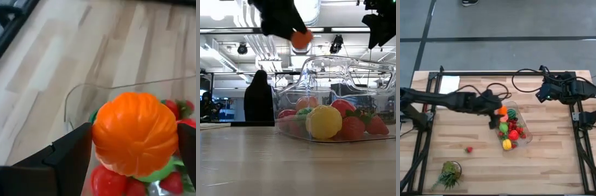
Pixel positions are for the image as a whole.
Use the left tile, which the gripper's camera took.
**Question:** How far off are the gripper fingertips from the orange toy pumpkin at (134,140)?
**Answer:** Approximately 0.5 in.

